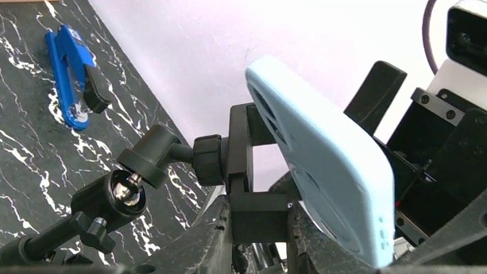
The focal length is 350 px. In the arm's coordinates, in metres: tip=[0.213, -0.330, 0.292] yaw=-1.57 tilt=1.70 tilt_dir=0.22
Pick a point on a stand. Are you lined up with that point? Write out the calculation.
Stand: pixel (240, 161)
Where the gripper would land, going straight down: (259, 205)
Error right in the image ≈ -0.015 m
Error up in the image ≈ 0.016 m
Image right, in the arm's axes = (cos(yaw), sin(yaw)) = (cos(-1.57), sin(-1.57)) = (0.001, -1.000)
Image up, in the arm's axes = (-sin(yaw), cos(yaw)) = (1.000, 0.001)
Move = error right × image right + error up × image up = -0.015 × (0.001, -1.000) + 0.016 × (1.000, 0.001) = (0.016, 0.015) m
Target = tip + move = (0.213, -0.330) + (0.016, 0.015) = (0.229, -0.315) m
Distance to move = √(0.016² + 0.015²) = 0.022 m
Lined up (within 0.02 m)? 0.022 ≥ 0.02, so no
